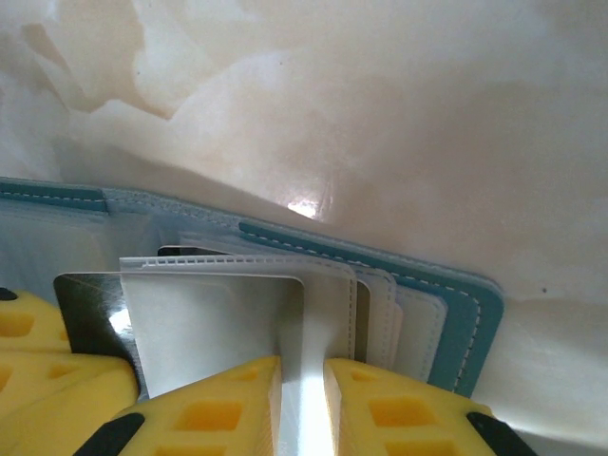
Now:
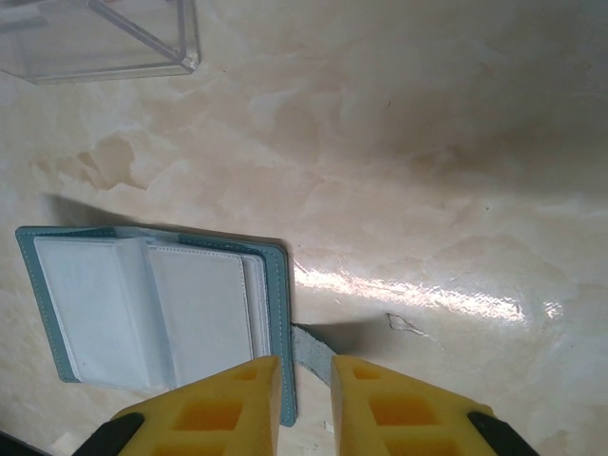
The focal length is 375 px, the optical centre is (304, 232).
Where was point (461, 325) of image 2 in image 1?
out of view
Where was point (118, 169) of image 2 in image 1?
[108, 68]
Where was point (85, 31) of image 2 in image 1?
out of view
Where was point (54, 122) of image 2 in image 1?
out of view
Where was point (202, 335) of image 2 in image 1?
hidden
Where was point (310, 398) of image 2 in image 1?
out of view
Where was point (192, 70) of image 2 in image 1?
out of view
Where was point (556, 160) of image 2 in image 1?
out of view
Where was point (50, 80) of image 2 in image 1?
out of view
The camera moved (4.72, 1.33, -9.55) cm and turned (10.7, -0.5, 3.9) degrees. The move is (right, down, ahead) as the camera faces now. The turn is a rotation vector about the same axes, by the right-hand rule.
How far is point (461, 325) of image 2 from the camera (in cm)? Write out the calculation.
Same point in image 1: out of view, so can't triangulate
Estimated depth ≈ 14.6 cm
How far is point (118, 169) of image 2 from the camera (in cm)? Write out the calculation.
Same point in image 1: (108, 68)
Lens distortion: small
With the camera's turn undone = (108, 68) rotated by (-10.7, 0.5, -3.9) degrees = (115, 159)
Parallax in y = 159 − 169 = -10 px
Pixels from centre = 159 − 232 = -73 px
Depth = (focal length × move down − pixels from centre × move ahead) ÷ parallax = (375 × 1.33 − (-73) × (-9.55)) ÷ (-10) = (498.75 − 697.15) ÷ (-10) = -198.4 ÷ (-10) = 19.8 cm
